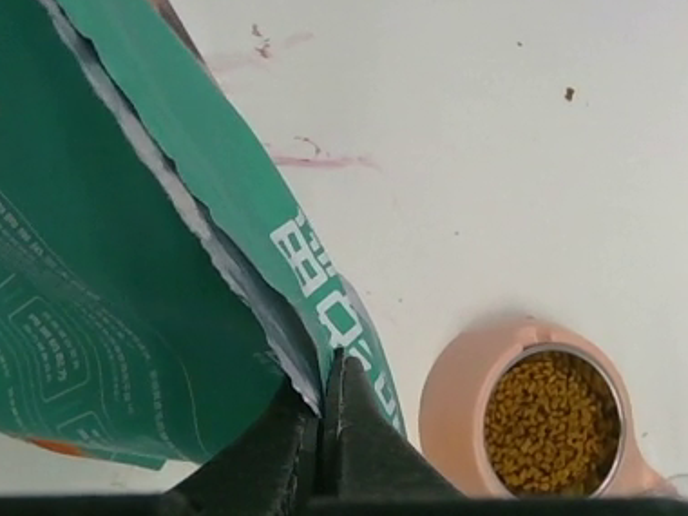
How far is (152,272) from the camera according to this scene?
0.158 metres

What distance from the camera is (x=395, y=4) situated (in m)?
0.547

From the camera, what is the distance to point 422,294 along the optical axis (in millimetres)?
524

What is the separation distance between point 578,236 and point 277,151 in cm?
26.0

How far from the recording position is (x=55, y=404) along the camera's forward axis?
0.719 ft

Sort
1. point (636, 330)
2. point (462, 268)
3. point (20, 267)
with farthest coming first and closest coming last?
1. point (636, 330)
2. point (462, 268)
3. point (20, 267)

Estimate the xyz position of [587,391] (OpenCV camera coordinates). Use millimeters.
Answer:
(184, 101, 529)

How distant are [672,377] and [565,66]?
28.2 cm

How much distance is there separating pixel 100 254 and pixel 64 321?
43 mm

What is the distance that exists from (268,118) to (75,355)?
322 mm

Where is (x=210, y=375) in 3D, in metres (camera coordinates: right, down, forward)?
(-0.030, 0.027, 0.162)

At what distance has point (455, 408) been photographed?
0.486m

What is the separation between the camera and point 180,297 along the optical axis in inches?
6.15

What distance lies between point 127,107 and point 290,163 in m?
0.382

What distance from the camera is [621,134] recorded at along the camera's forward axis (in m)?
0.612

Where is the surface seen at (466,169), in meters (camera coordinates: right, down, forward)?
(0.095, -0.069, 0.551)

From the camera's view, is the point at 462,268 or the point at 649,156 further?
the point at 649,156

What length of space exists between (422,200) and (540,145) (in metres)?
0.121

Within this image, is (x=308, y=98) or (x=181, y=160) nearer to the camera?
(x=181, y=160)

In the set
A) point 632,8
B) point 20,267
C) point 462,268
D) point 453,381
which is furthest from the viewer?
point 632,8

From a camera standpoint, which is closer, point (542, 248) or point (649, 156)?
point (542, 248)

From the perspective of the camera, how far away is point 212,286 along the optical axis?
147 mm

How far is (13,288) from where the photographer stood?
0.667 feet
